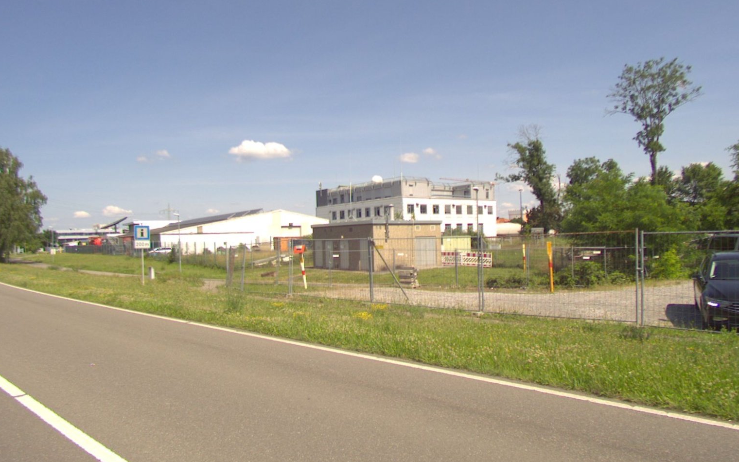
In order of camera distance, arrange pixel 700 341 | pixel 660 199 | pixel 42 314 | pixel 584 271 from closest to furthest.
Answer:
pixel 700 341 < pixel 42 314 < pixel 660 199 < pixel 584 271

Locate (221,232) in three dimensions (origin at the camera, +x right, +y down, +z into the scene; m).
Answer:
(-23.76, 0.28, 78.21)

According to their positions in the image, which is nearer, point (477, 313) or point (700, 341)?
point (700, 341)

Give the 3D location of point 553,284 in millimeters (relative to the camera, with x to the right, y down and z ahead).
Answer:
(8852, 2526, 23269)

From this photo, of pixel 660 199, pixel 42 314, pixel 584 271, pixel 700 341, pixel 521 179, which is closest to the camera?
pixel 700 341

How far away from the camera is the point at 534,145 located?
7652 centimetres

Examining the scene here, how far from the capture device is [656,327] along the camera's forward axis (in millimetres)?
9716

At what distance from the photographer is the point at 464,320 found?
976 cm

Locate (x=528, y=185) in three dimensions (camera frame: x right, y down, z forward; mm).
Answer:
(25628, -7131, 78138)

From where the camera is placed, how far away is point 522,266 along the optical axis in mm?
31453

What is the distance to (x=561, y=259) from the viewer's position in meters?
26.4

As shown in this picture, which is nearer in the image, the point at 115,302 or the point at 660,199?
the point at 115,302

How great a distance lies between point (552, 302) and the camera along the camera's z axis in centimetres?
1403

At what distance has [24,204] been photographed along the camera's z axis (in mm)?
67699

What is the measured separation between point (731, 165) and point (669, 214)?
4.29 metres

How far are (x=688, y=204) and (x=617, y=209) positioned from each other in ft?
10.9

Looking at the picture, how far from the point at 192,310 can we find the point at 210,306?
0.74m

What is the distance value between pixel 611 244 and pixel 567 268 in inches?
104

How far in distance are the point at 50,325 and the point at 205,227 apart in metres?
69.5

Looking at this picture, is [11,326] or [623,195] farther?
[623,195]

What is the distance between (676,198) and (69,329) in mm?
24154

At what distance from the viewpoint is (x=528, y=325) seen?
30.3ft

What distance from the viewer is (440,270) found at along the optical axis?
3166cm
